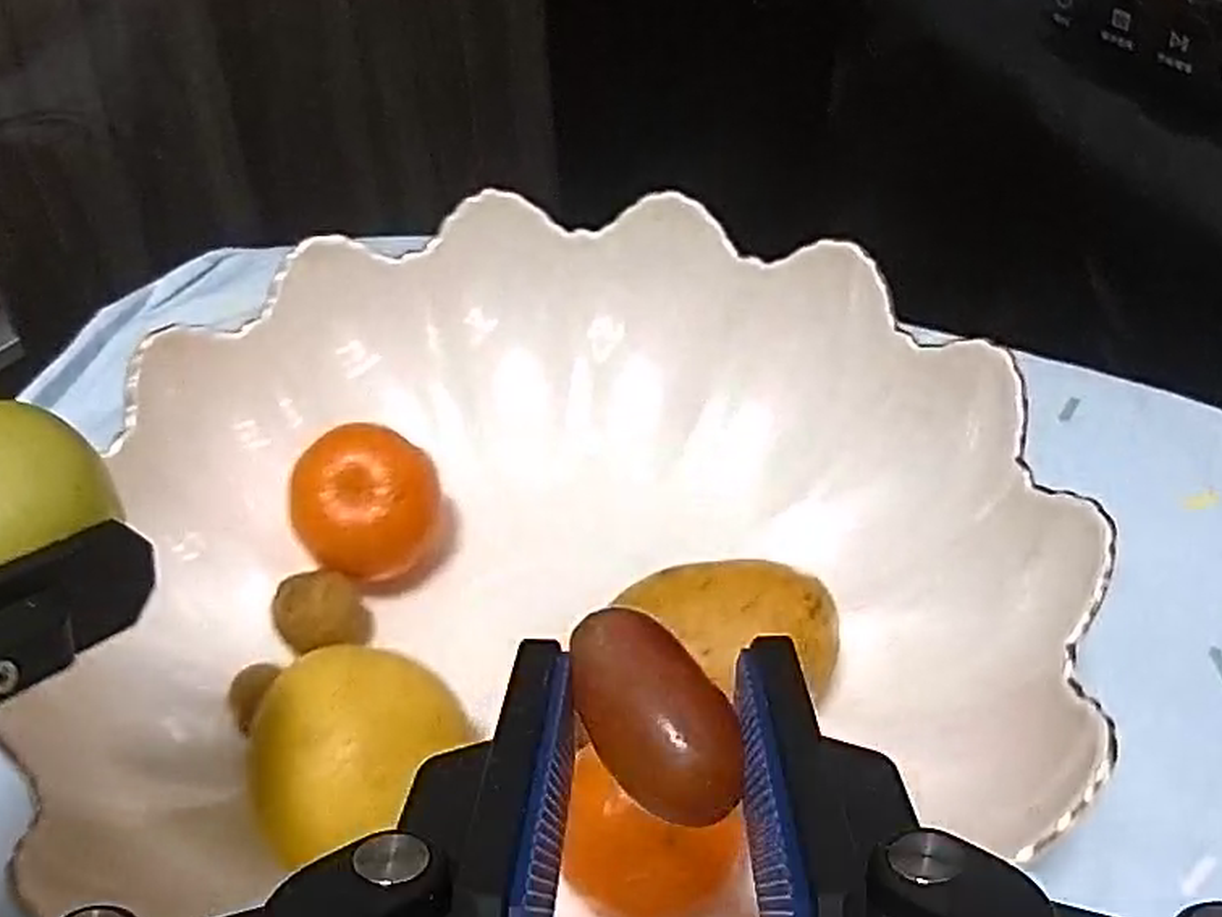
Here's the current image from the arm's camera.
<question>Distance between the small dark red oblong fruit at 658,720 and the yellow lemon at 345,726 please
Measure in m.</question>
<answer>0.119 meters</answer>
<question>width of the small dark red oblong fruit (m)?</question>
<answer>0.016 meters</answer>
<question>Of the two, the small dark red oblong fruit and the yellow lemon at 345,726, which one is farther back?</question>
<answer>The yellow lemon</answer>
